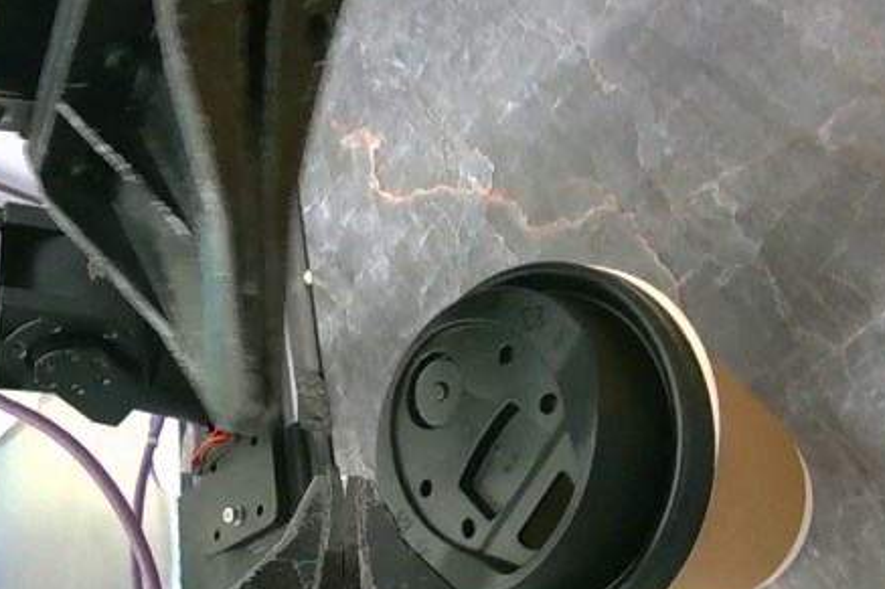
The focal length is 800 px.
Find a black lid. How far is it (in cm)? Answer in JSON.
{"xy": [545, 444], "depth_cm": 16.8}
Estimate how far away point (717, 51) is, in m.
0.280
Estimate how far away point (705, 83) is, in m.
0.282
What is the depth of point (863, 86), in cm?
24.0
